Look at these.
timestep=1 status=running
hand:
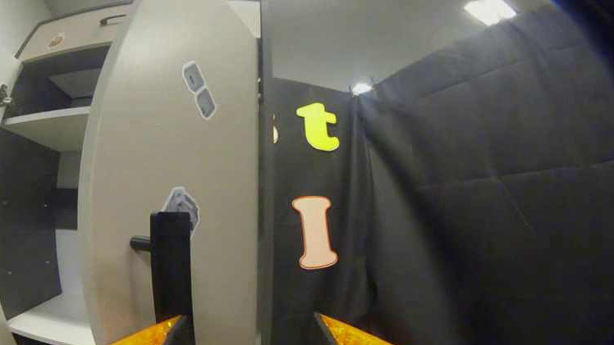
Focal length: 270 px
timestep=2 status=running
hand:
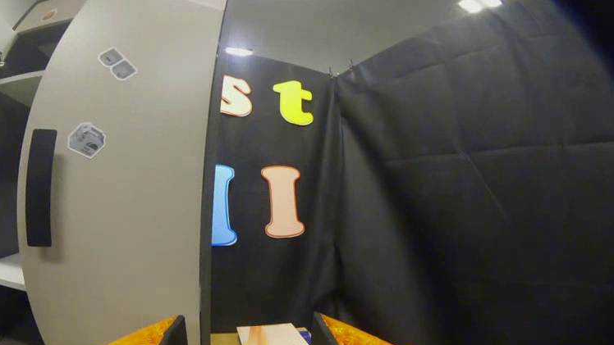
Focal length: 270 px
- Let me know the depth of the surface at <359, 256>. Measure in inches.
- Around 38.4 inches.
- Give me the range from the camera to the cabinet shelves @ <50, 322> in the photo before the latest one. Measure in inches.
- Around 9.4 inches.
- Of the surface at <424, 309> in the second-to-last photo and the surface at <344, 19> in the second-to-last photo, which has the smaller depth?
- The surface at <424, 309> in the second-to-last photo.
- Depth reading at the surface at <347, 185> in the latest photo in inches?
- Around 44.7 inches.
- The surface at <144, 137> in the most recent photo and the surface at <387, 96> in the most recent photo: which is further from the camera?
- The surface at <387, 96> in the most recent photo.
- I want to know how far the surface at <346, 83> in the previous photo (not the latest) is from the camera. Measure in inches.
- Around 57.0 inches.
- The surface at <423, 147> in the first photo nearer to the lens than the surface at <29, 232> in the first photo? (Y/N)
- N.
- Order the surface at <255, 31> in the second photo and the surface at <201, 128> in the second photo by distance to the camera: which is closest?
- The surface at <201, 128> in the second photo.
